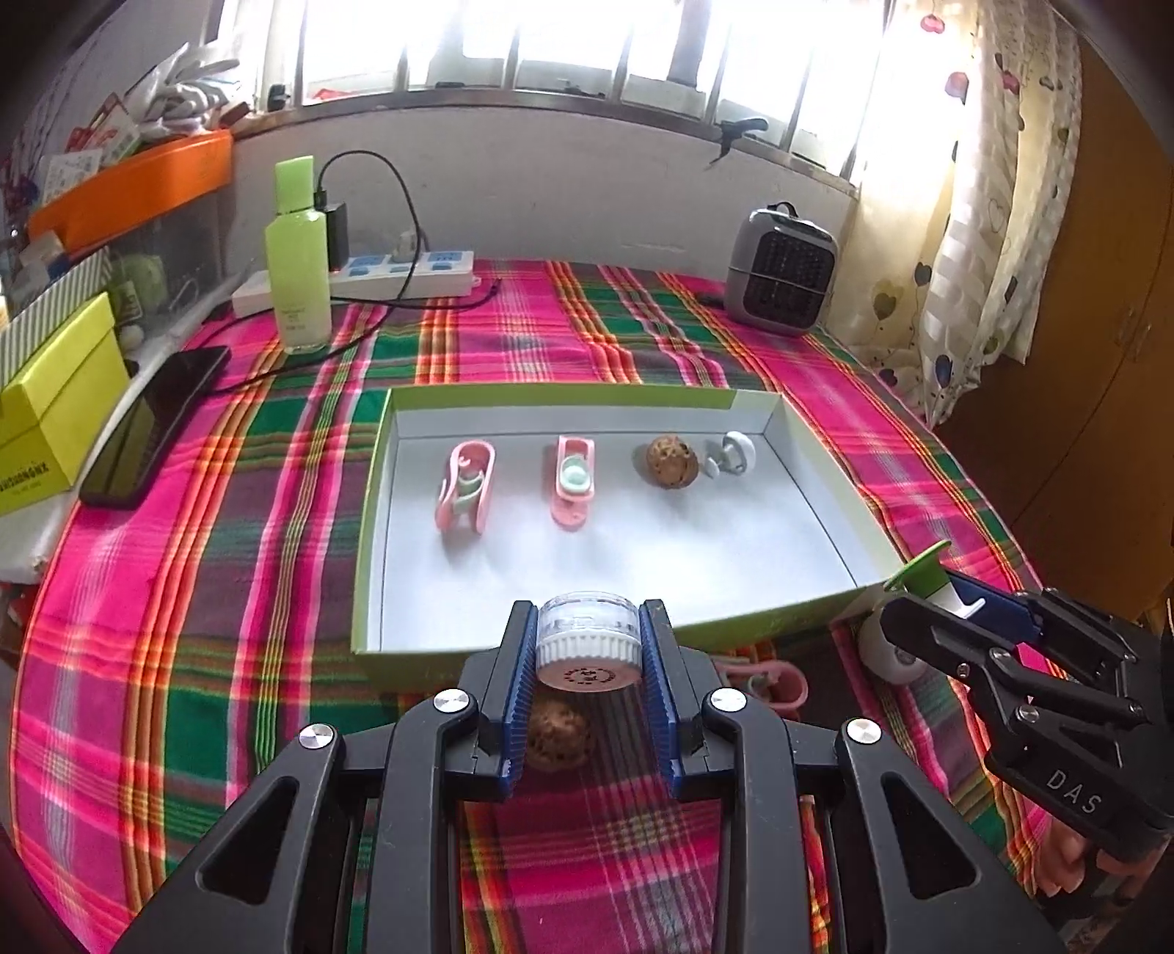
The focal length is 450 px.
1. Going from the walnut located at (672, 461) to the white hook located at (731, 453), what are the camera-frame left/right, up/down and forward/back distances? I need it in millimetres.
Right 39 millimetres / up 7 millimetres / forward 22 millimetres.
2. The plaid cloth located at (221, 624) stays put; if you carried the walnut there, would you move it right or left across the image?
Left.
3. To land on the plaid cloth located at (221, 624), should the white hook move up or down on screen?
Down.
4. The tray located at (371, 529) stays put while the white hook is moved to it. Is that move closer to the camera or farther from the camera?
Closer.
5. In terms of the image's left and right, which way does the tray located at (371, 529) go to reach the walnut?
Right.
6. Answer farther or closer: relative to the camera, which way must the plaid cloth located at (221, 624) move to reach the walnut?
Farther.
